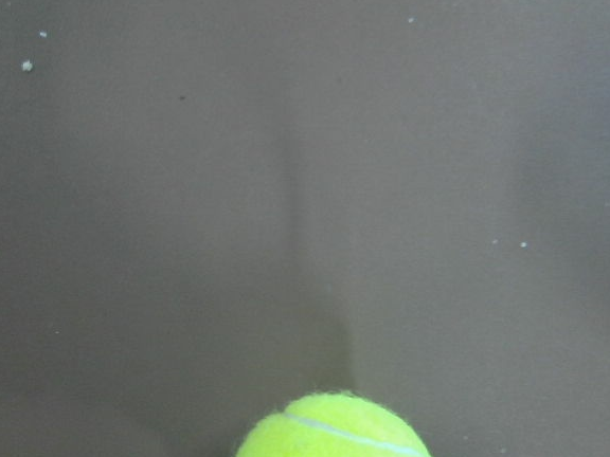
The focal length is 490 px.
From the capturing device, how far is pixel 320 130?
18.9 cm

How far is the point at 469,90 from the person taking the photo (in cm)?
19.3

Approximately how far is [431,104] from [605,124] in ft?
0.230

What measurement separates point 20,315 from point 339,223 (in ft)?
0.411

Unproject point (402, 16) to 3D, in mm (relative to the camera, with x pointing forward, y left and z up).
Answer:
(191, -38, 82)

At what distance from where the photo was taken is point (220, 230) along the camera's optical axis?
18.7 centimetres

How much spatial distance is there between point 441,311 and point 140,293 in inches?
4.57

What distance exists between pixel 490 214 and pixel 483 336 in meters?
0.048

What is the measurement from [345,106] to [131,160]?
0.084 meters

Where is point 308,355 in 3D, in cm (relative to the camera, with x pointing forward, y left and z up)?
(18.9, -0.1, -4.9)

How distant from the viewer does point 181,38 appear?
0.186 meters

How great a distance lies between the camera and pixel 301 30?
18.9 centimetres

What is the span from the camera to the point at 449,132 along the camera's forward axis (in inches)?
7.57

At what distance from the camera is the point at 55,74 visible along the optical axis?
183mm

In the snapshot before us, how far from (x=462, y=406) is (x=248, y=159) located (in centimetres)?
12.8

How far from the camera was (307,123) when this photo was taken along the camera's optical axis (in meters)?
0.189

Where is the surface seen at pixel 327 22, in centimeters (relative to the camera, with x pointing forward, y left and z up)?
(18.9, -0.9, 7.9)

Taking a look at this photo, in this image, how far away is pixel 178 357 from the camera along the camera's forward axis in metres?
0.186
